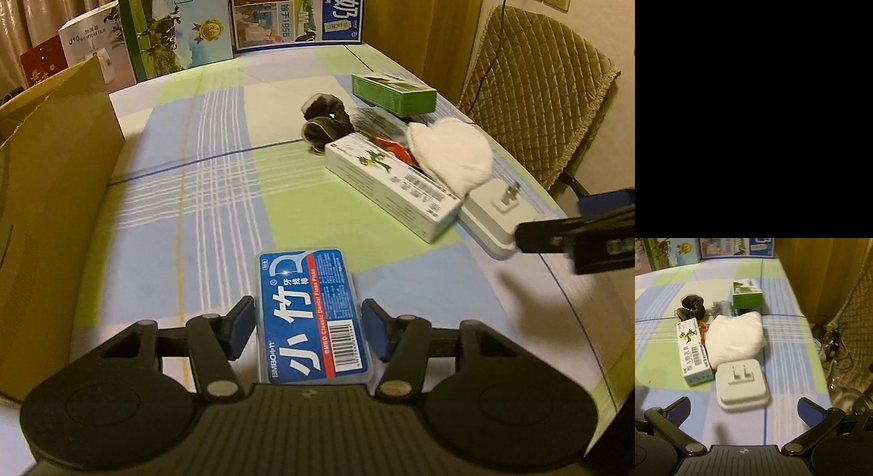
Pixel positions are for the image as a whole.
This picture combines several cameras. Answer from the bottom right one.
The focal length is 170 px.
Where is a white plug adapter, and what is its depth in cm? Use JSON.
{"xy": [741, 386], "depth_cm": 20.2}
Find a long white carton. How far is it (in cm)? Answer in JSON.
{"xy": [694, 352], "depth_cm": 24.5}
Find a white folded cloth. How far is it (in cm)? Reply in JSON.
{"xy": [736, 338], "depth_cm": 23.6}
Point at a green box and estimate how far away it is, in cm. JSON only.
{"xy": [747, 296], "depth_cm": 30.0}
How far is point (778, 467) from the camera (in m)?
0.047
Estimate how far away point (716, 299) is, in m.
0.378
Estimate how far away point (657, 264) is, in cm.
52.9
